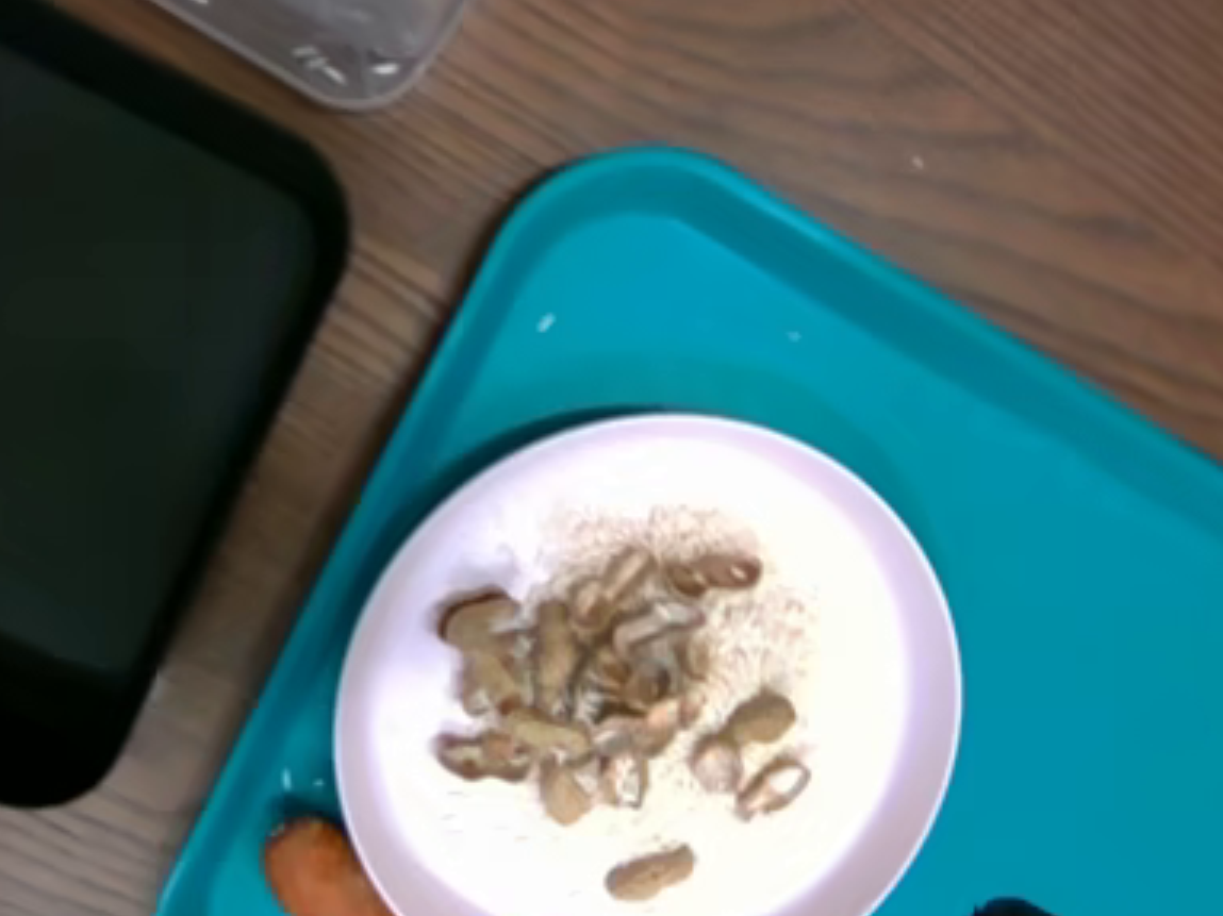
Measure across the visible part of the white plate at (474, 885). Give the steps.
Real size: about 18.5 cm
Edge pixels: (336, 716), (959, 716)
Size in the image = 959 - 336 = 623 px
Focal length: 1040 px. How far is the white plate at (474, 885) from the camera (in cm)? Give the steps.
Distance from the camera = focal length * real size / size in the image = 1040 * 18.5 / 623 = 30.9 cm
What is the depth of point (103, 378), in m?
0.286
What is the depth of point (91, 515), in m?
0.293
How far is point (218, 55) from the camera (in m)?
0.274
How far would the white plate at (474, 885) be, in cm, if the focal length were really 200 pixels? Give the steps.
Distance from the camera = focal length * real size / size in the image = 200 * 18.5 / 623 = 5.9 cm
